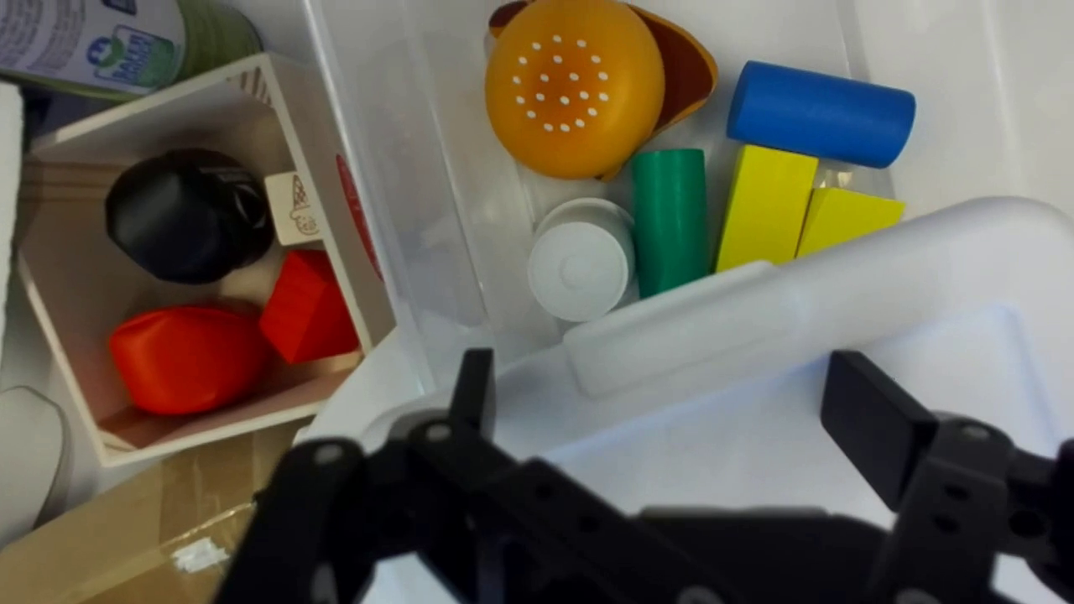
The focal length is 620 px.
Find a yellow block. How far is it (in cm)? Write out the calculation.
Pixel: (774, 173)
Edges: (728, 206), (802, 222)
Span in pixels = sqrt((802 - 728)^2 + (222 - 206)^2) = 76 px
True span: about 3.0 cm
Depth = focal length * true span / span in pixels = 620 * 3.0 / 76 = 24.5 cm
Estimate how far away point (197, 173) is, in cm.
24.6
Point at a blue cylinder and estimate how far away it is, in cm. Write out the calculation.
Pixel: (815, 114)
Edges: (813, 155), (829, 76)
Span in pixels = sqrt((829 - 813)^2 + (155 - 76)^2) = 81 px
True span: about 2.9 cm
Depth = focal length * true span / span in pixels = 620 * 2.9 / 81 = 22.2 cm
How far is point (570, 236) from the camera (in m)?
0.224
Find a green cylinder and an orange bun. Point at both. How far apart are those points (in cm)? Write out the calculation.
Green cylinder: pixel (669, 170), depth: about 23.2 cm
Orange bun: pixel (576, 64), depth: about 22.9 cm
Gap across the image: about 5.3 cm
Depth gap = 23.2 - 22.9 = 0.3 cm
Distance = sqrt(gap across the image^2 + depth gap^2) = sqrt(5.3^2 + 0.3^2) = 5.3 cm
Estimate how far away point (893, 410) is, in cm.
12.9
